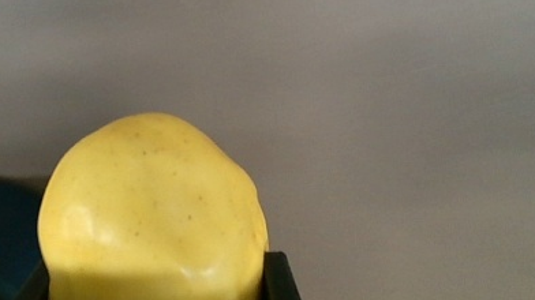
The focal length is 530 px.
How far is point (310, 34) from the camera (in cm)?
27.6
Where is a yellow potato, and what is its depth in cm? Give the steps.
Location: (154, 232)
Opposite edges: (45, 261), (261, 261)
Apparent span = 261 - 45 = 216 px
Actual span: about 5.4 cm
Distance from the camera = focal length * actual span / apparent span = 530 * 5.4 / 216 = 13.2 cm
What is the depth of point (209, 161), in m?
0.139
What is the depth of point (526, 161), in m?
0.276
